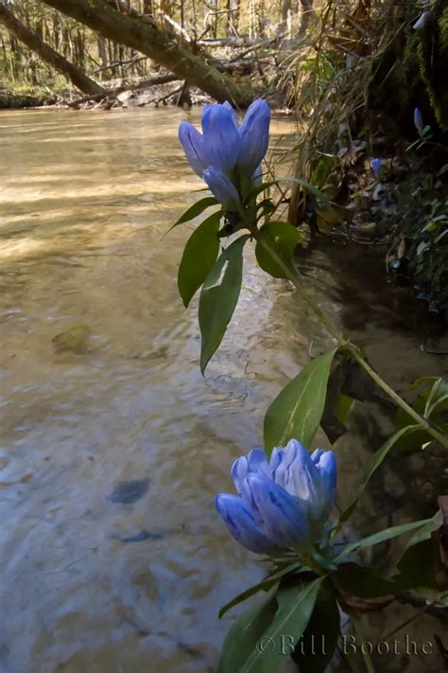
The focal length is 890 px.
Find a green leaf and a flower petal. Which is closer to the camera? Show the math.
Green leaf: at (220, 298), depth ≈ 42.2 cm
Flower petal: at (279, 512), depth ≈ 34.7 cm
Compare the depths: 34.7 < 42.2
Closer to the camera: flower petal
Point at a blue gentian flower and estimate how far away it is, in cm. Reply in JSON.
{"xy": [281, 499], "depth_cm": 34.9}
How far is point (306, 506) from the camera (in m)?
0.355
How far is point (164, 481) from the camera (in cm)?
55.2
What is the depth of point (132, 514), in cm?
52.3
